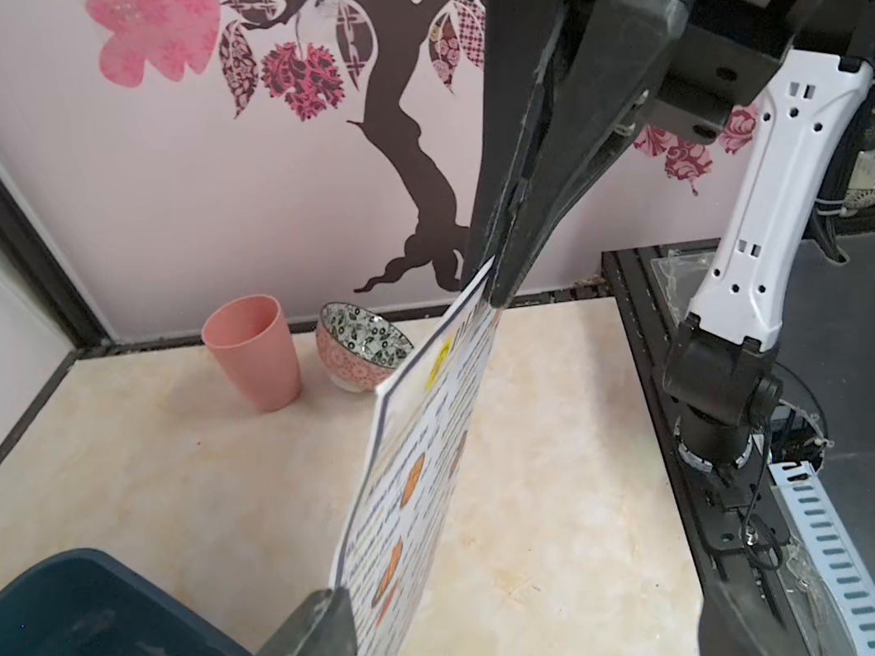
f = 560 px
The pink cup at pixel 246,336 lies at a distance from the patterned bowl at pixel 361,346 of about 12.7 cm.
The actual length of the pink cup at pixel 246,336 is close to 12.0 cm.
